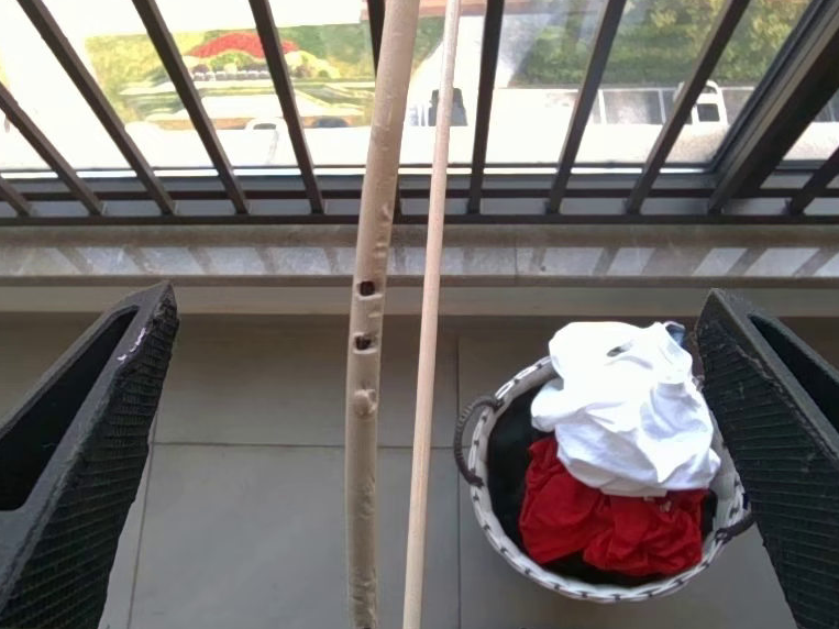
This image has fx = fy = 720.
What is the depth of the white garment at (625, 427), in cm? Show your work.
Actual span ≈ 23.8 cm
Endpoints: (625, 324), (625, 494)
Span in pixels = 494 - 324 = 170 px
Depth = focal length * actual span / span in pixels = 720 * 23.8 / 170 = 100.8 cm
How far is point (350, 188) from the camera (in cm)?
117.3
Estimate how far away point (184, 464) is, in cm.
138.0
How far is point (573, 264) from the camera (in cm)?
116.5
